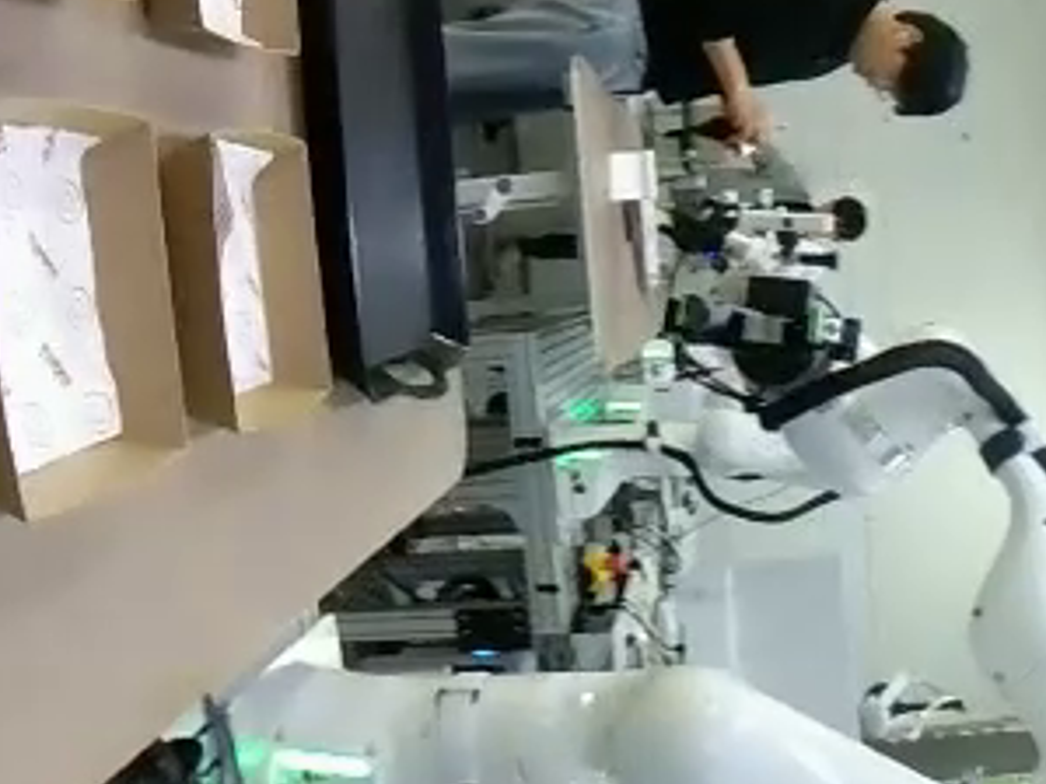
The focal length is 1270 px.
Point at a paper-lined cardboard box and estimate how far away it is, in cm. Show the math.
Pixel: (264, 208)
Edge pixels: (231, 134), (262, 427)
Apparent size = √((262 − 231)² + (427 − 134)²) = 295 px
Physical size ≈ 15.3 cm
Depth = focal length × physical size / apparent size = 1270 × 15.3 / 295 = 65.9 cm
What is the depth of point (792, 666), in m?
2.453
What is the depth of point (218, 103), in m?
0.635
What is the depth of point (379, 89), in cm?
91.6
